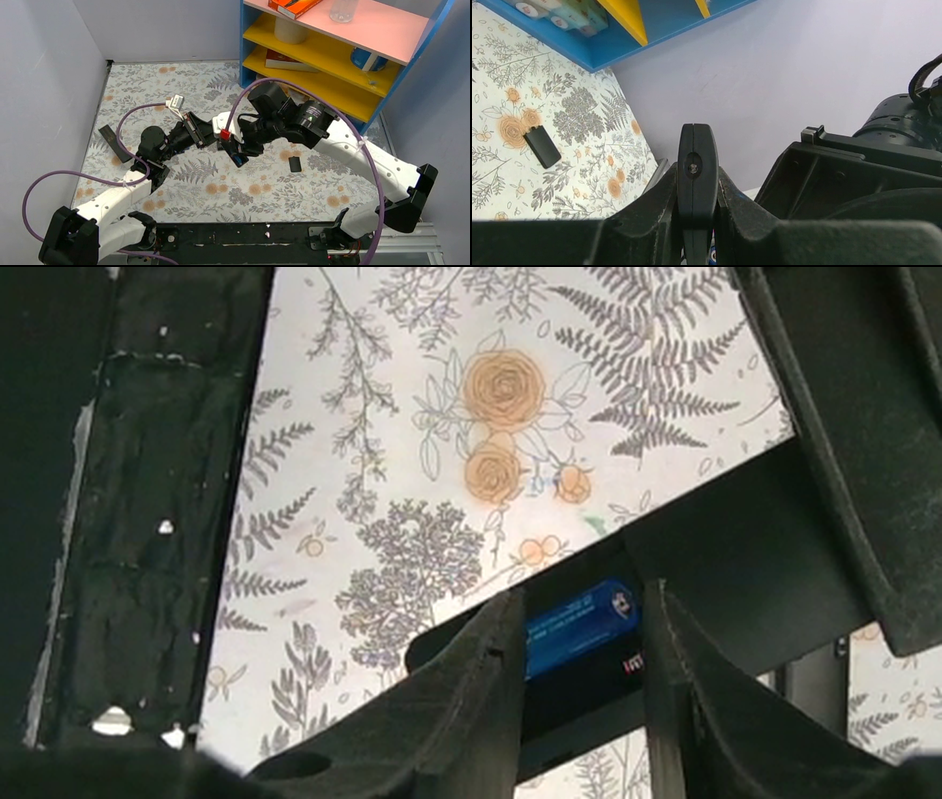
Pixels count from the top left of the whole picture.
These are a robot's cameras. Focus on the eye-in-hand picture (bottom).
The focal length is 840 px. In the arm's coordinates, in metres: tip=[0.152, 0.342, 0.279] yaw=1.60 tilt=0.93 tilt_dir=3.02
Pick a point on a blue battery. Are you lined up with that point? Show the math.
Blue battery: at (582, 619)
Going straight down, the gripper lands at: (569, 601)
Gap right in the image: about 0.003 m
Gap up in the image: about -0.003 m
Image right, in the arm's axes = (cos(yaw), sin(yaw)) = (cos(1.60), sin(1.60)) = (-0.029, 1.000)
Image up, in the arm's axes = (-sin(yaw), cos(yaw)) = (-1.000, -0.029)
Move = gap right * image right + gap up * image up = 0.003 * (-0.029, 1.000) + (-0.003) * (-1.000, -0.029) = (0.003, 0.003) m
New position = tip + move = (0.152, 0.342) + (0.003, 0.003) = (0.155, 0.345) m
Length of the move = sqrt(0.003^2 + 0.003^2) = 0.004 m
Lined up (within 0.02 m)? 0.004 < 0.02, so yes
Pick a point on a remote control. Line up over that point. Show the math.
Remote control: at (763, 565)
Going straight down, the gripper lands at: (569, 601)
Gap right in the image: about 0.034 m
Gap up in the image: about 0.007 m
Image right, in the arm's axes = (cos(yaw), sin(yaw)) = (cos(1.60), sin(1.60)) = (-0.029, 1.000)
Image up, in the arm's axes = (-sin(yaw), cos(yaw)) = (-1.000, -0.029)
Move = gap right * image right + gap up * image up = 0.034 * (-0.029, 1.000) + 0.007 * (-1.000, -0.029) = (-0.008, 0.034) m
New position = tip + move = (0.152, 0.342) + (-0.008, 0.034) = (0.144, 0.376) m
Length of the move = sqrt((-0.008)^2 + 0.034^2) = 0.035 m
Lined up before moving (within 0.02 m)? 0.035 >= 0.02, so no
